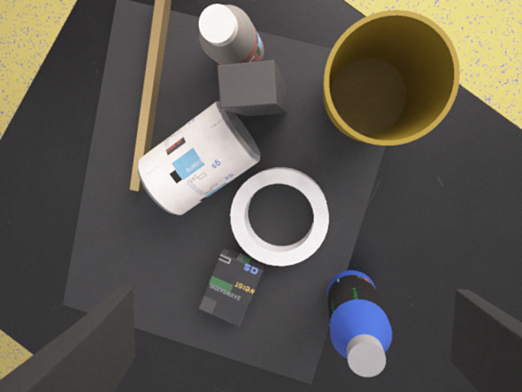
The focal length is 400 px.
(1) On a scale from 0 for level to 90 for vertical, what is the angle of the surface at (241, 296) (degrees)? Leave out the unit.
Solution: 0
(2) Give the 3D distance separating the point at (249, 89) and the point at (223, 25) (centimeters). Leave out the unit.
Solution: 6.1
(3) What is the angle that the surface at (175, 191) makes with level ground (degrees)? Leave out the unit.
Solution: 26
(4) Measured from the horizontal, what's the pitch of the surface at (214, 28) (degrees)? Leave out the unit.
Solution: 0
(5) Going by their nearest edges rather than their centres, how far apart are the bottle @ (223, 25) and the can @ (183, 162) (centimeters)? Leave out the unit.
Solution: 3.3
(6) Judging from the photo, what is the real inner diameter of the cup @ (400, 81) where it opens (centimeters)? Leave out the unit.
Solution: 8.8
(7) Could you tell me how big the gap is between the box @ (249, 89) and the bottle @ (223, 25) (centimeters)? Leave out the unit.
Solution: 1.1
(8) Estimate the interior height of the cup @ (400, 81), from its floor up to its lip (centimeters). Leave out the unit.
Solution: 13.0
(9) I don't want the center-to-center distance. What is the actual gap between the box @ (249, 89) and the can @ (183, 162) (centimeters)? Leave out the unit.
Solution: 0.8
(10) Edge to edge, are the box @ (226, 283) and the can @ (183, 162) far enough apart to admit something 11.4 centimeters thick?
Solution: no
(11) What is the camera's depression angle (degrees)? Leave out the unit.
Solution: 78
